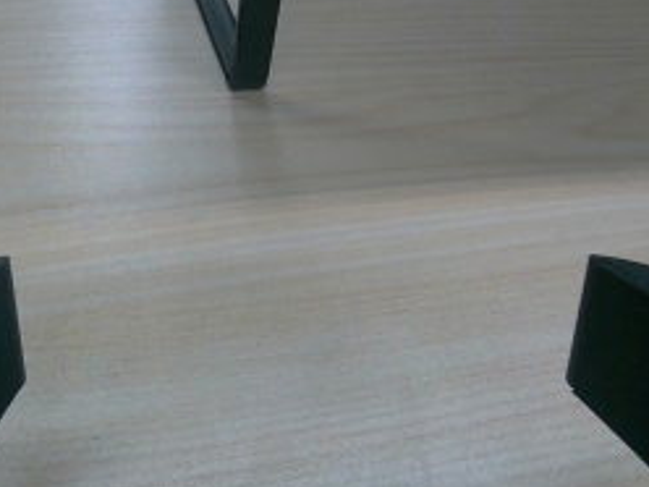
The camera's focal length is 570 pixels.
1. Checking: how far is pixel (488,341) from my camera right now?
6.3 inches.
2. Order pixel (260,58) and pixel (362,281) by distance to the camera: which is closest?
Pixel (362,281).
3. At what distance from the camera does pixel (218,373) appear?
5.4 inches.
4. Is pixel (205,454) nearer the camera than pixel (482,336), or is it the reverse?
Pixel (205,454).
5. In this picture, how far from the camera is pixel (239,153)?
7.6 inches.
